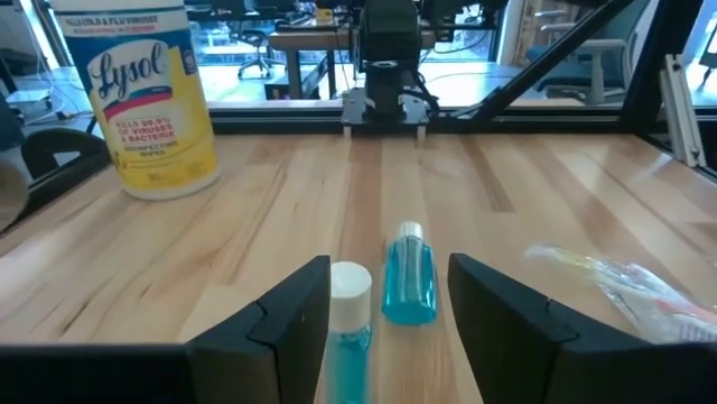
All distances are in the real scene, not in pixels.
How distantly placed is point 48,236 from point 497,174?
0.462 meters

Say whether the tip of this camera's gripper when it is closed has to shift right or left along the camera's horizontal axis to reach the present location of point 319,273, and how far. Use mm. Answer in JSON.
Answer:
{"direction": "left", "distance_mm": 20}

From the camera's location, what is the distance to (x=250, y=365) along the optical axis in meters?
0.047

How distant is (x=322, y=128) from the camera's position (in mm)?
547

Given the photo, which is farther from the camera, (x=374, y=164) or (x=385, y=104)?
(x=385, y=104)

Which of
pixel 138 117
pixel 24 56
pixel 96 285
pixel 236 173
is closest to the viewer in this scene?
pixel 96 285

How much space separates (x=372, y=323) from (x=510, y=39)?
14.094 feet

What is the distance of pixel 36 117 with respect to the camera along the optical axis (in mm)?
3334

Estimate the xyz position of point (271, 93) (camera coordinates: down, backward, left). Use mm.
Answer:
(-736, -2394, 590)

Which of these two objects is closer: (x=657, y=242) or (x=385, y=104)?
(x=657, y=242)

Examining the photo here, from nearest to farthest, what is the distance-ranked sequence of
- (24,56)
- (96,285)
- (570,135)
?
(96,285) → (570,135) → (24,56)

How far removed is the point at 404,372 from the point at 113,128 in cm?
33.5

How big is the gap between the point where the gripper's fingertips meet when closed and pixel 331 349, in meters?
0.070

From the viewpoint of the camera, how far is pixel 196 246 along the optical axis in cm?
31.6

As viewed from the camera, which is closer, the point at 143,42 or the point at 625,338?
the point at 625,338

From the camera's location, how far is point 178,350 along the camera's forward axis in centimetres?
3.5

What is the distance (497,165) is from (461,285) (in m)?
0.379

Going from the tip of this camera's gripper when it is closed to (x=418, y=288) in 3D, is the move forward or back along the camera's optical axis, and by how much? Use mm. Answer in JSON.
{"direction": "forward", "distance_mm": 132}

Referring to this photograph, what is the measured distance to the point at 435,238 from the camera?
31.9cm

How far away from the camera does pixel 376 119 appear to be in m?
0.526

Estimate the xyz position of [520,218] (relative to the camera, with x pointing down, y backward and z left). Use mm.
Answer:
(12, -342, -151)

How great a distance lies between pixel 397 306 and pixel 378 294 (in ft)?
0.098

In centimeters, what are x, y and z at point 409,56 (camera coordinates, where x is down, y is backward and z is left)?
(-19.9, -48.5, -6.5)

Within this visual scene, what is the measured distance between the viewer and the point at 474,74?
3.688 meters

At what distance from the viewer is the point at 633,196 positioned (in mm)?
371

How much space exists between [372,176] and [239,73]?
4442mm

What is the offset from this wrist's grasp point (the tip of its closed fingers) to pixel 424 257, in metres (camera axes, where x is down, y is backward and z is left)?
(0.019, -0.158, -0.036)
